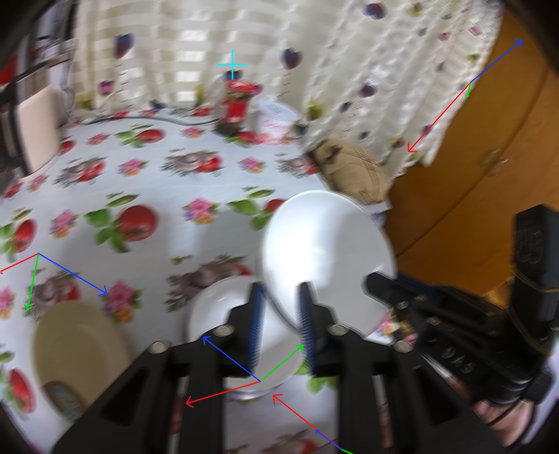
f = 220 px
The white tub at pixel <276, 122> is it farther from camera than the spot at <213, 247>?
yes
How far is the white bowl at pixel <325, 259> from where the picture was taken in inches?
Roughly 7.0 inches from the viewpoint.
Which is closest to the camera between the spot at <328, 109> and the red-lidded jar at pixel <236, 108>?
That would be the red-lidded jar at pixel <236, 108>.
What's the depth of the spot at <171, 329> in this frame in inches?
Around 8.2 inches.
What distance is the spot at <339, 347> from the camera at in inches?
It's about 2.7 inches away.
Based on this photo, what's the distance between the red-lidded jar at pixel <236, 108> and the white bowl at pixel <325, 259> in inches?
About 15.8 inches.
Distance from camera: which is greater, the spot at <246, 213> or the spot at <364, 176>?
It's the spot at <364, 176>.
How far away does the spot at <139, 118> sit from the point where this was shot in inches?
Roughly 16.4 inches from the viewpoint.
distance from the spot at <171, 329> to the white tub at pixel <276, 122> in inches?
About 18.2 inches, straight-line.
